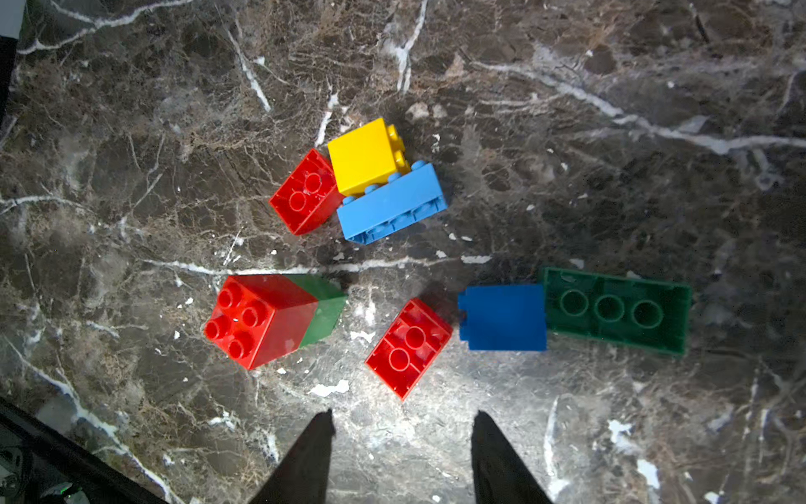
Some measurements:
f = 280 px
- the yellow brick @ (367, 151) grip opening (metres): 0.05
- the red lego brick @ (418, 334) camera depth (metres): 0.17
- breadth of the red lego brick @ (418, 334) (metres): 0.03
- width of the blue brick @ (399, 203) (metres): 0.03
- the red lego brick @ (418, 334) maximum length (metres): 0.05
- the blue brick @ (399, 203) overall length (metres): 0.06
